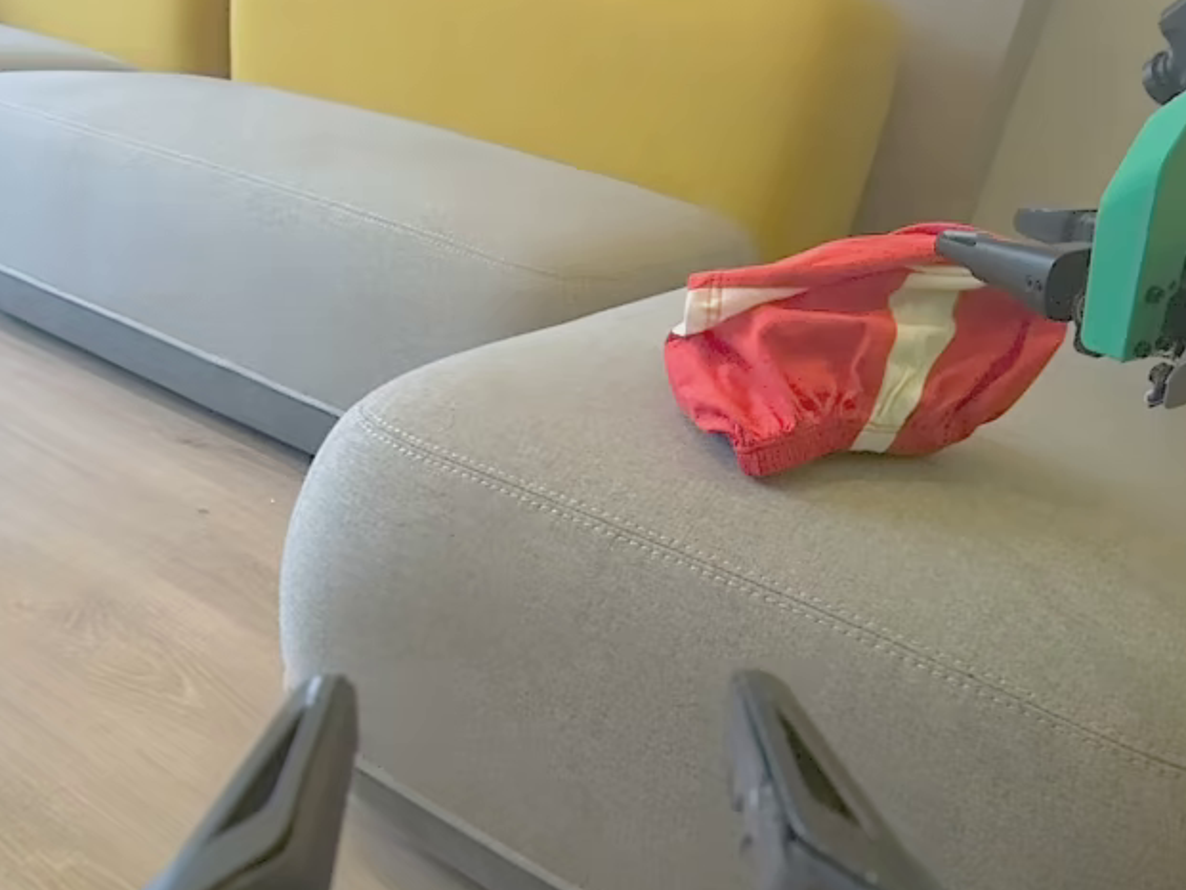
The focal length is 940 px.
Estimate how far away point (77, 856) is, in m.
0.658
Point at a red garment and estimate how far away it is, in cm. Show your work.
Pixel: (845, 348)
Edge pixels: (846, 239), (884, 451)
Apparent size = sqrt((884 - 846)^2 + (451 - 239)^2) = 215 px
Real size ≈ 11.1 cm
Distance from the camera = focal length * real size / apparent size = 940 * 11.1 / 215 = 48.5 cm
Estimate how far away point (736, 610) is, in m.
0.453
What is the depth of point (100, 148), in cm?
116.7
